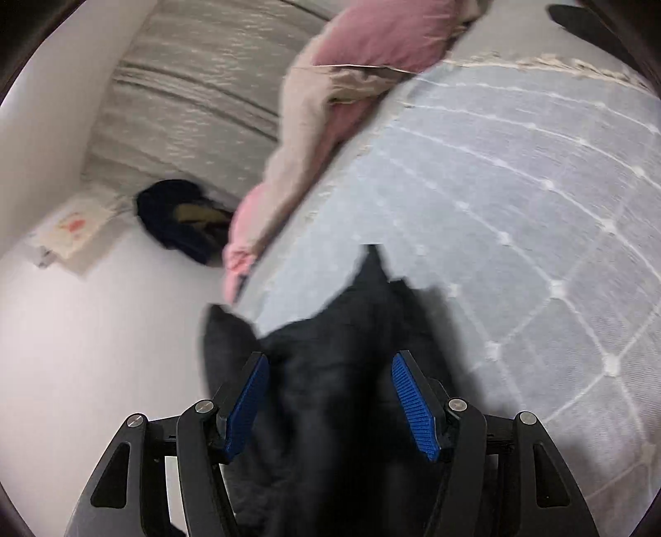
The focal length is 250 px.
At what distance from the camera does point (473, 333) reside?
0.596ft

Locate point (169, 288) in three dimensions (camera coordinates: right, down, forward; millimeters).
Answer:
(-1258, 8, 1726)

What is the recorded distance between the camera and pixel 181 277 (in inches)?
73.69

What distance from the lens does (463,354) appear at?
0.182 meters

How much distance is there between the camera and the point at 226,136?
1822mm

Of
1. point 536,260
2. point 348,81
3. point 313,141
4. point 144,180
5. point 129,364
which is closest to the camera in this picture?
point 536,260

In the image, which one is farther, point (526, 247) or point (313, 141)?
point (313, 141)

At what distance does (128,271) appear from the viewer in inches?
61.40

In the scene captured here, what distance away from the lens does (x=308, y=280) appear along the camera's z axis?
52.0 centimetres

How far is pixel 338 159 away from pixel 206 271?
70.61 inches

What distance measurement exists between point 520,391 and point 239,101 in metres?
2.425

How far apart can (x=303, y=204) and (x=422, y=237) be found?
0.614 metres

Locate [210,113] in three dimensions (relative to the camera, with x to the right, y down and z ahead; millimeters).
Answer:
(-1042, -1528, 1666)

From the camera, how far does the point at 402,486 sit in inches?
5.00

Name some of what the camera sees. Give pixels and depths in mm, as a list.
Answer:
- bed (516, 215): 177 mm

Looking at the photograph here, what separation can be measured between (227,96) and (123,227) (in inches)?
59.82

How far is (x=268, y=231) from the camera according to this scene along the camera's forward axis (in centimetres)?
95.0

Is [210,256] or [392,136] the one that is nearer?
[392,136]
